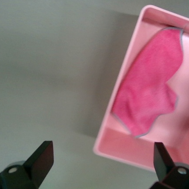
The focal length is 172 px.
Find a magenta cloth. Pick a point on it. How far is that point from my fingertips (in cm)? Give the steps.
Where the fingertips would meet: pixel (105, 145), depth ~ 16.4 cm
Magenta cloth: pixel (151, 87), depth ~ 43.0 cm
Forward = object depth - fingertip depth = 43.0 - 16.4 = 26.6 cm
Right of the fingertips ~ 9.7 cm
Down from the fingertips ~ -4.9 cm
Straight-line distance = sqrt(forward**2 + right**2 + down**2) = sqrt(26.6**2 + 9.7**2 + (-4.9)**2) = 28.7 cm
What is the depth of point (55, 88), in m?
0.450
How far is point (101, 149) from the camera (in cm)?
40.6
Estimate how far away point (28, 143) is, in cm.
50.6
